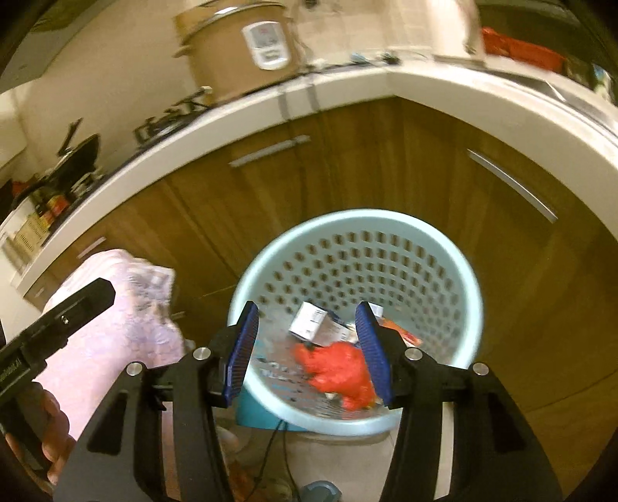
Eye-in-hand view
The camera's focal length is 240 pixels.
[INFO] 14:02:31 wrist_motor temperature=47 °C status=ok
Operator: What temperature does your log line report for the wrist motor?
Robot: 47 °C
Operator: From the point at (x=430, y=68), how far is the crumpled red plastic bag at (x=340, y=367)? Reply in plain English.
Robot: From the point at (x=430, y=68) to the crumpled red plastic bag at (x=340, y=367) it is 0.506 meters.
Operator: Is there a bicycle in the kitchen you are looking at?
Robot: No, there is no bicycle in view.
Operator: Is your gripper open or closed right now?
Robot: It is open.
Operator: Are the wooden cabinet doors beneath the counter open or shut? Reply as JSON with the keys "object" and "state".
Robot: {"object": "wooden cabinet doors", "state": "shut"}
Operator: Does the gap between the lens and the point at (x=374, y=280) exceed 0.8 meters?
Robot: no
